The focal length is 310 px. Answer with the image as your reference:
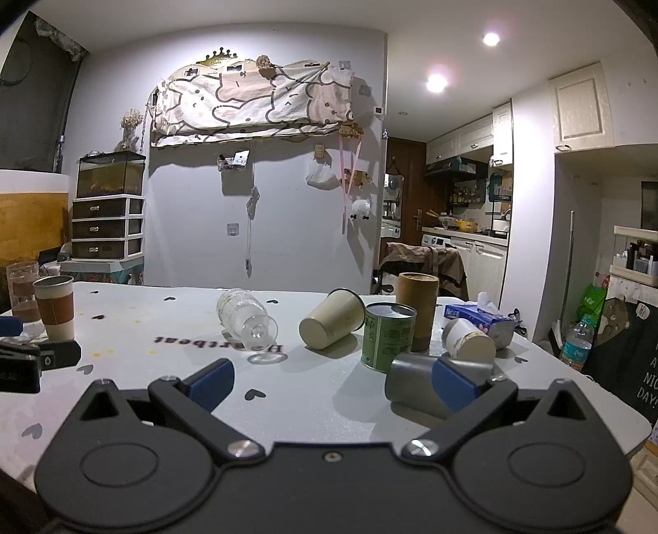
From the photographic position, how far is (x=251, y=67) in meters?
1.13

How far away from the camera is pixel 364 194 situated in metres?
1.33

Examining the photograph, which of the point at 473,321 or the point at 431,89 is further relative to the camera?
the point at 431,89

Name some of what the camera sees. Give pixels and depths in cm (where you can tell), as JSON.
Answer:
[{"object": "green tin", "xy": [389, 336], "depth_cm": 39.9}, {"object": "brown cardboard tube", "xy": [418, 308]}, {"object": "grey cup", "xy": [415, 384], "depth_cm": 30.5}, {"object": "small white cup", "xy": [469, 338], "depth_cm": 38.7}, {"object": "tissue box", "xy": [477, 314], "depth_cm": 49.4}, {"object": "beige cup", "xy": [333, 318], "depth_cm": 46.9}]

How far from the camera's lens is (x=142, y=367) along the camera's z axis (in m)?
0.35

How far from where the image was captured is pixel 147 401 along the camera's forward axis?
7.5cm

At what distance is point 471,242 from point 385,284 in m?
1.36

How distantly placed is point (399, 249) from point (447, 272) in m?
0.27

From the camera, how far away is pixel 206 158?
1222 millimetres

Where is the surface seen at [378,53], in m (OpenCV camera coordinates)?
(0.212, -1.149, 1.187)

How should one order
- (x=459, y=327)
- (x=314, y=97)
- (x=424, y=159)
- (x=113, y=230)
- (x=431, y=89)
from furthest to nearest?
(x=424, y=159), (x=431, y=89), (x=314, y=97), (x=113, y=230), (x=459, y=327)

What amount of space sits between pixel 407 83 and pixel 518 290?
1.62 metres

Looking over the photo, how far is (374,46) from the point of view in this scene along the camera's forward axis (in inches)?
46.31

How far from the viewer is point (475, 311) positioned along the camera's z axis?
50.6 centimetres

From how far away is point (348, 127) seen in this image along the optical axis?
1.22 meters

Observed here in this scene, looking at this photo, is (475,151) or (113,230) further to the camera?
(475,151)

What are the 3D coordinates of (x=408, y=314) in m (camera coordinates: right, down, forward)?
(0.101, 0.040, 0.415)

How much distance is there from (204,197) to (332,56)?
0.92m
